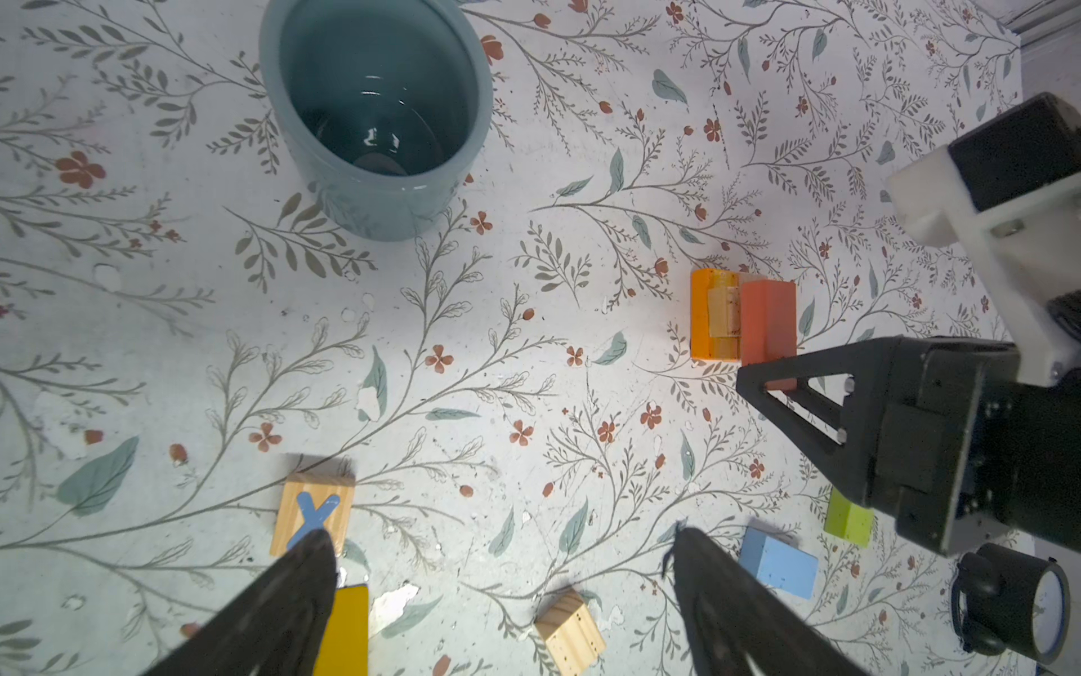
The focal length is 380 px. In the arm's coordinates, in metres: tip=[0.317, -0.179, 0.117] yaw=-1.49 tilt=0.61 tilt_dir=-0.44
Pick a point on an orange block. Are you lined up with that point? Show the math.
Orange block: at (767, 297)
Going straight down, the gripper lands at: (433, 449)
Error right in the image: about 0.185 m
Error up in the image: about 0.078 m
Image right, in the arm's axes = (cos(yaw), sin(yaw)) = (cos(-1.49), sin(-1.49)) = (0.081, -0.997)
Image up, in the arm's axes = (-sin(yaw), cos(yaw)) = (0.997, 0.081)
Move = error right * image right + error up * image up = 0.185 * (0.081, -0.997) + 0.078 * (0.997, 0.081) = (0.093, -0.178) m
New position = tip + move = (0.317, -0.179) + (0.093, -0.178) = (0.410, -0.357) m
Length of the move = sqrt(0.093^2 + (-0.178)^2) = 0.201 m
Lined up (within 0.02 m)? 0.201 >= 0.02, so no
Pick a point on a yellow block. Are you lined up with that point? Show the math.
Yellow block: at (343, 651)
Going straight down, the gripper lands at: (433, 449)
Error right in the image: about -0.041 m
Error up in the image: about -0.077 m
Image right, in the arm's axes = (cos(yaw), sin(yaw)) = (cos(-1.49), sin(-1.49)) = (0.081, -0.997)
Image up, in the arm's axes = (-sin(yaw), cos(yaw)) = (0.997, 0.081)
Move = error right * image right + error up * image up = -0.041 * (0.081, -0.997) + (-0.077) * (0.997, 0.081) = (-0.080, 0.035) m
New position = tip + move = (0.317, -0.179) + (-0.080, 0.035) = (0.237, -0.144) m
Length of the move = sqrt((-0.080)^2 + 0.035^2) = 0.087 m
Lined up (within 0.02 m)? 0.087 >= 0.02, so no
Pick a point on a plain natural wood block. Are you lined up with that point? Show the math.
Plain natural wood block: at (568, 630)
Going straight down, the gripper lands at: (433, 449)
Error right in the image: about 0.073 m
Error up in the image: about -0.096 m
Image right, in the arm's axes = (cos(yaw), sin(yaw)) = (cos(-1.49), sin(-1.49)) = (0.081, -0.997)
Image up, in the arm's axes = (-sin(yaw), cos(yaw)) = (0.997, 0.081)
Move = error right * image right + error up * image up = 0.073 * (0.081, -0.997) + (-0.096) * (0.997, 0.081) = (-0.090, -0.081) m
New position = tip + move = (0.317, -0.179) + (-0.090, -0.081) = (0.227, -0.260) m
Length of the move = sqrt((-0.090)^2 + (-0.081)^2) = 0.121 m
Lined up (within 0.02 m)? 0.121 >= 0.02, so no
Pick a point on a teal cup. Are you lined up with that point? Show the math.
Teal cup: at (377, 78)
Going straight down, the gripper lands at: (433, 449)
Error right in the image: about -0.031 m
Error up in the image: about 0.169 m
Image right, in the arm's axes = (cos(yaw), sin(yaw)) = (cos(-1.49), sin(-1.49)) = (0.081, -0.997)
Image up, in the arm's axes = (-sin(yaw), cos(yaw)) = (0.997, 0.081)
Move = error right * image right + error up * image up = -0.031 * (0.081, -0.997) + 0.169 * (0.997, 0.081) = (0.166, 0.045) m
New position = tip + move = (0.317, -0.179) + (0.166, 0.045) = (0.483, -0.134) m
Length of the move = sqrt(0.166^2 + 0.045^2) = 0.172 m
Lined up (within 0.02 m)? 0.172 >= 0.02, so no
